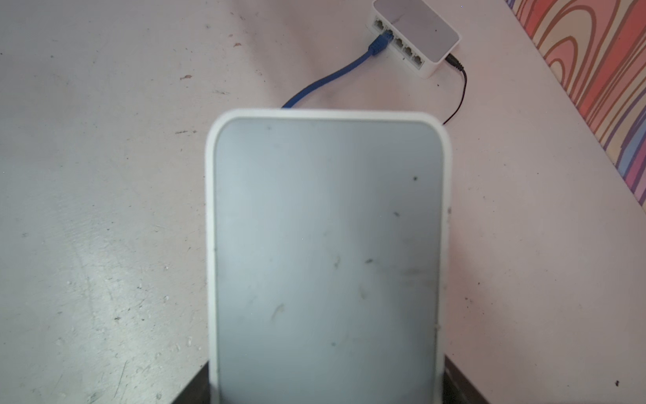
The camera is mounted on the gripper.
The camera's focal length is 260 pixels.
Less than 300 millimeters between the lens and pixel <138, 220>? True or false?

true

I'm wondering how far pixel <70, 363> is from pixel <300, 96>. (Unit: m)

0.275 meters

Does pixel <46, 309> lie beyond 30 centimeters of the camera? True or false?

false

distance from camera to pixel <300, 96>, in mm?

278 millimeters

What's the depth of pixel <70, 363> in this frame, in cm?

17.9 centimeters

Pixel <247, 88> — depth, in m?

0.273 meters

